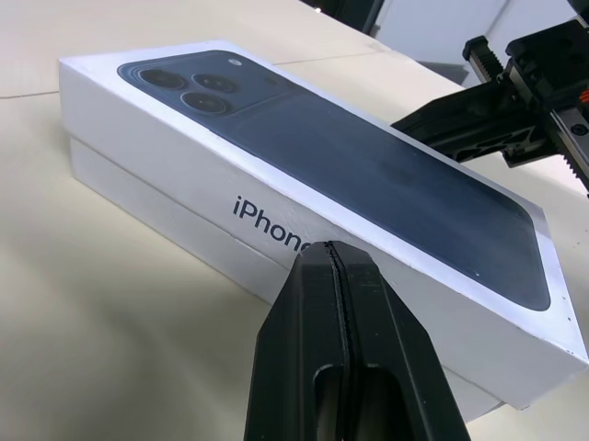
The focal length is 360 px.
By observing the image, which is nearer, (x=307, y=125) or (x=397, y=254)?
(x=397, y=254)

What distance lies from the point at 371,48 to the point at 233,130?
50.7cm

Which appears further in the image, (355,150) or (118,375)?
(355,150)

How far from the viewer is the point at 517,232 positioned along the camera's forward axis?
0.454ft

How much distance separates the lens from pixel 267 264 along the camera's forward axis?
4.75 inches

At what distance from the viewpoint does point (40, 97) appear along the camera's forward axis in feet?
0.622

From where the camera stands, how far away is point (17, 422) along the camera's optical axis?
88 millimetres

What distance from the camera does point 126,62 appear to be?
13.1cm

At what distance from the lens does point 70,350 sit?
0.103 meters

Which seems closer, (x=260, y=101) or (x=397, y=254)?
(x=397, y=254)

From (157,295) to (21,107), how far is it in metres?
0.134

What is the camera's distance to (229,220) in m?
0.118

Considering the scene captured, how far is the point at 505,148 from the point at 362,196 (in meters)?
0.105

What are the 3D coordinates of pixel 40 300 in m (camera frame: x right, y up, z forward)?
(-0.079, -0.025, 0.111)

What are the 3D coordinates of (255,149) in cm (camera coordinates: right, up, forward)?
(-1.2, 2.3, 11.4)

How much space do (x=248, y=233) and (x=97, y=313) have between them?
5.3 centimetres

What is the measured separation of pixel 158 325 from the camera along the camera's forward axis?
116 mm
